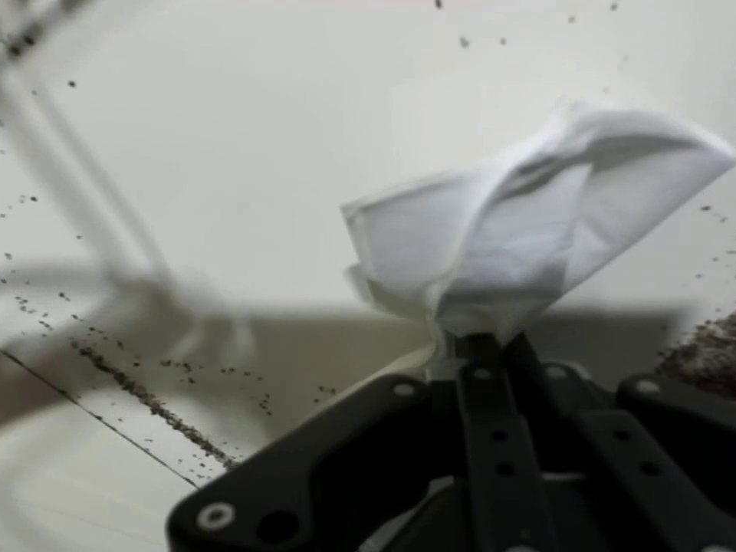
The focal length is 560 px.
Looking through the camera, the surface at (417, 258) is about 0.15 m away.
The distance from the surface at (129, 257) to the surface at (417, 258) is 0.09 m.
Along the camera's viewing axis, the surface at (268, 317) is 0.18 m out.
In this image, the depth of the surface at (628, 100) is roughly 0.13 m.
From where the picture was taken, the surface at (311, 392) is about 0.19 m away.
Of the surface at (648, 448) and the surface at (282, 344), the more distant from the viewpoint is the surface at (282, 344).
